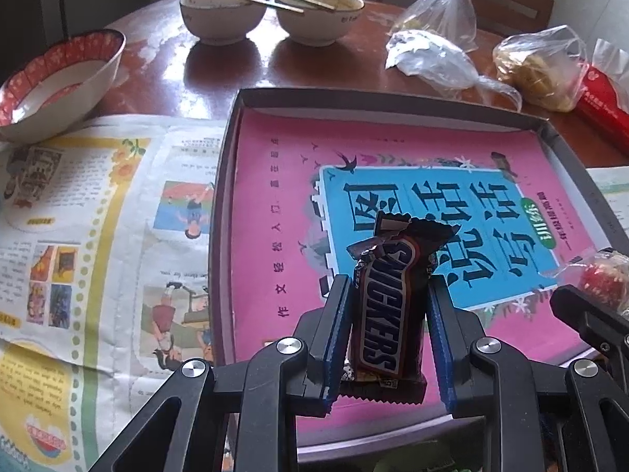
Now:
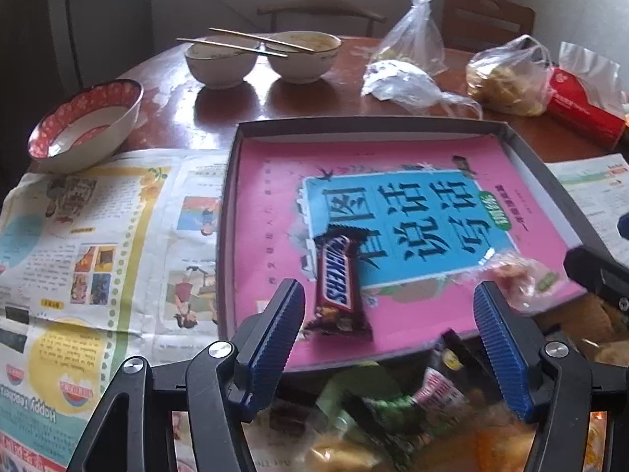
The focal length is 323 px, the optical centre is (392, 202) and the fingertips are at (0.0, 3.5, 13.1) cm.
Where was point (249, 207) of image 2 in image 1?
[250, 203]
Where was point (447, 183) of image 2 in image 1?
[489, 186]
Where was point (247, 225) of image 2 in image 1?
[248, 228]
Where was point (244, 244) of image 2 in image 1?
[244, 256]
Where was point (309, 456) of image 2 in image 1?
out of view
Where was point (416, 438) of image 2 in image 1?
out of view
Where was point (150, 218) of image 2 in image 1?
[121, 209]
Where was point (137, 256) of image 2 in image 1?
[104, 263]
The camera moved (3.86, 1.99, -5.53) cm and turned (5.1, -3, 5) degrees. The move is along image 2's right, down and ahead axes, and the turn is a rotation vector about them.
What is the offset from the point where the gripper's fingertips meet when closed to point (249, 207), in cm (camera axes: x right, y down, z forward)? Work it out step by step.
In image 1: (250, 203)
Lens distortion: small
Corrected for the turn = (250, 203) rotated by (-5.1, 3, -5) degrees = (271, 243)
Disparity in y = 243 - 207 = 36 px
Pixels from centre = 243 - 202 = 41 px
Depth = (focal length · move down - pixels from centre · move ahead) / disparity = (323 · 1.99 - 41 · (-5.53)) / 36 = (642.77 - (-226.73)) / 36 = 869.5 / 36 = 24.2 cm
Right of the camera ≈ -11.5 cm
Down from the camera ≈ 0.5 cm
From the fingertips = (right, down, depth) - fingertips = (-11.5, 0.5, 24.2) - (0.0, 3.5, 13.1) = (-11.5, -3.0, 11.1) cm
Would closing now pinch that exact spot? no
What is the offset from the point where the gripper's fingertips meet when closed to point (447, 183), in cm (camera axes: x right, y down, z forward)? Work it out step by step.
In image 1: (489, 186)
Lens distortion: small
Corrected for the turn = (489, 186) rotated by (-5.1, 3, -5) degrees = (507, 205)
Disparity in x = 507 - 447 = 60 px
Pixels from centre = 507 - 392 = 115 px
Depth = (focal length · move right - pixels from centre · move ahead) / disparity = (323 · 3.86 - 115 · (-5.53)) / 60 = (1246.78 - (-635.95)) / 60 = 1882.73 / 60 = 31.4 cm
Right of the camera = (x - centre x) · depth / focal length = (447 - 392) · 31.4 / 323 = 5.3 cm
Down from the camera = (y - centre y) · depth / focal length = (183 - 202) · 31.4 / 323 = -1.8 cm
From the fingertips = (right, down, depth) - fingertips = (5.3, -1.8, 31.4) - (0.0, 3.5, 13.1) = (5.3, -5.3, 18.3) cm
Would closing now pinch that exact spot? no
